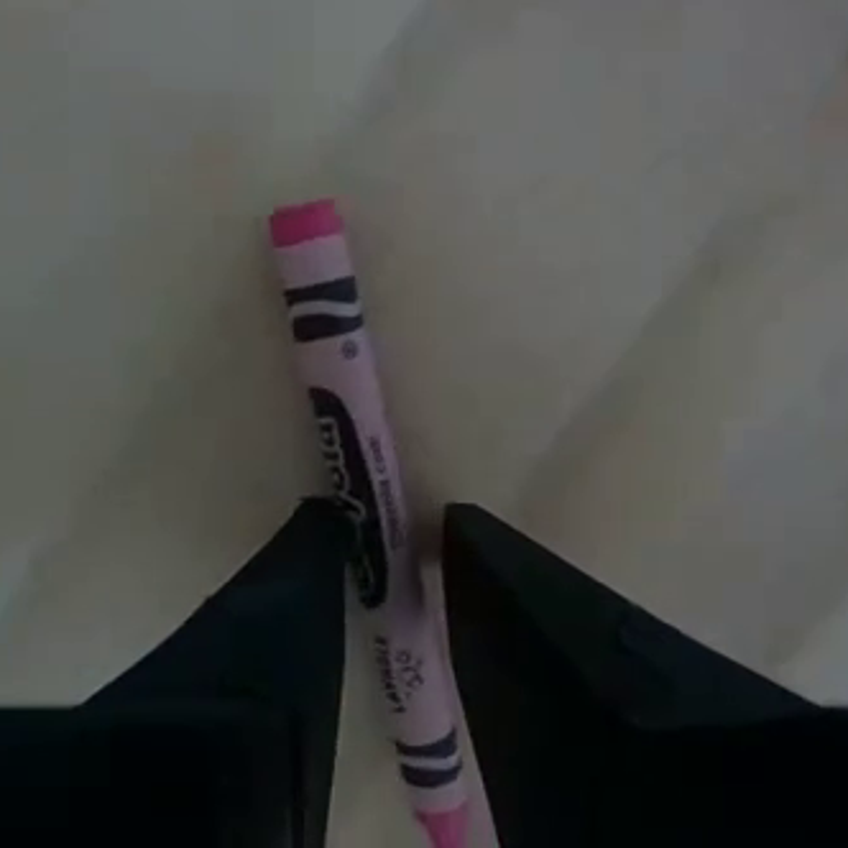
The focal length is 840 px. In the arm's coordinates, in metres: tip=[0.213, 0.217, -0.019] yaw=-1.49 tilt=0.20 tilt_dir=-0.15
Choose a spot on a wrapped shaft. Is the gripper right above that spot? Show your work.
Wrapped shaft: at (379, 527)
Spot straight below the gripper: (400, 536)
Error right in the image ≈ -0.004 m
Error up in the image ≈ 0.004 m
Image right, in the arm's axes = (cos(yaw), sin(yaw)) = (cos(-1.49), sin(-1.49)) = (0.081, -0.997)
Image up, in the arm's axes = (-sin(yaw), cos(yaw)) = (0.997, 0.081)
Move = error right × image right + error up × image up = -0.004 × (0.081, -0.997) + 0.004 × (0.997, 0.081) = (0.004, 0.004) m
Goal = tip + move = (0.213, 0.217) + (0.004, 0.004) = (0.217, 0.221) m
Length of the move = √(0.004² + 0.004²) = 0.006 m
Lined up (within 0.02 m)? 0.006 < 0.02, so yes
